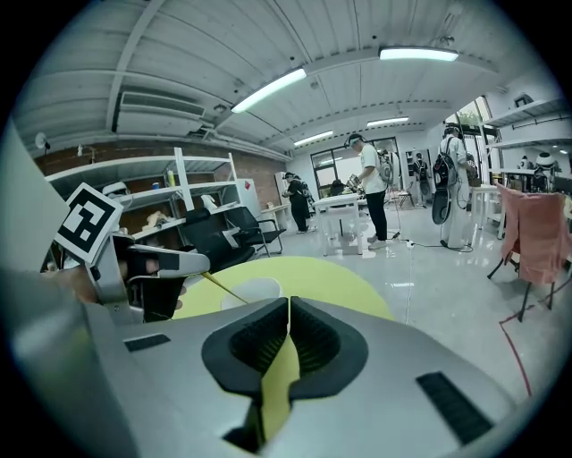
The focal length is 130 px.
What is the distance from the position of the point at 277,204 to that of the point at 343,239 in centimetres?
350.3

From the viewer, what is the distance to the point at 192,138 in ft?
7.08

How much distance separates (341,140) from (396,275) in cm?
534.9

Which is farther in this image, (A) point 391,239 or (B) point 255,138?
(B) point 255,138

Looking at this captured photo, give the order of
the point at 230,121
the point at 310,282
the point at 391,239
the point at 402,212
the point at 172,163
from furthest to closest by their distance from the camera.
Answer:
the point at 402,212 → the point at 230,121 → the point at 391,239 → the point at 172,163 → the point at 310,282

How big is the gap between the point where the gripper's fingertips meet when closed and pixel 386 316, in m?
0.27

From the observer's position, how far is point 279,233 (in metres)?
2.37

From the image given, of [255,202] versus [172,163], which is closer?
[172,163]

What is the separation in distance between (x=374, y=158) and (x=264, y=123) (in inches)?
126.56

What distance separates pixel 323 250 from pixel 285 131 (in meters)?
4.06

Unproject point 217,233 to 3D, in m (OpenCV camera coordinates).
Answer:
(-1.063, 0.055, 1.863)

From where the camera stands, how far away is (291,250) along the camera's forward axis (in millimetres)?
2800

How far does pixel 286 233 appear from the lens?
4.08 m

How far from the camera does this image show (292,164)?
18.834 feet

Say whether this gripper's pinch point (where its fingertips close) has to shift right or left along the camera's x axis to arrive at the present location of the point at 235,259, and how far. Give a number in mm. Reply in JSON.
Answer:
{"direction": "left", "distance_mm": 615}

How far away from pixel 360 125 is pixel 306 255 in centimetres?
521.3

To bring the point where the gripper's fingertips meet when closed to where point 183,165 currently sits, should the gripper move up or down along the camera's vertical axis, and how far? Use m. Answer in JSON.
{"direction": "up", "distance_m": 1.009}

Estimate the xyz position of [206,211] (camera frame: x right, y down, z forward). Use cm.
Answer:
(-123.2, -26.2, 180.4)

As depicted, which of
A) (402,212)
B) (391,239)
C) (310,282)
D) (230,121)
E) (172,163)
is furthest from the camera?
(402,212)

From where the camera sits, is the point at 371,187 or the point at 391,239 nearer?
the point at 371,187

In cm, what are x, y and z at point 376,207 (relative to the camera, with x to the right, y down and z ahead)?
(130.8, -32.1, 182.5)

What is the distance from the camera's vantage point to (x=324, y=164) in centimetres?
514.7

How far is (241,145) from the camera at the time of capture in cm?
330.8

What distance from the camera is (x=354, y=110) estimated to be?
2979 mm

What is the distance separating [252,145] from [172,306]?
14.204 feet

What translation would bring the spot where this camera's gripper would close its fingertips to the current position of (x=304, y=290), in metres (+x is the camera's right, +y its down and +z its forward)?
(0.050, 0.126, 0.271)

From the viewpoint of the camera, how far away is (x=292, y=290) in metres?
0.39
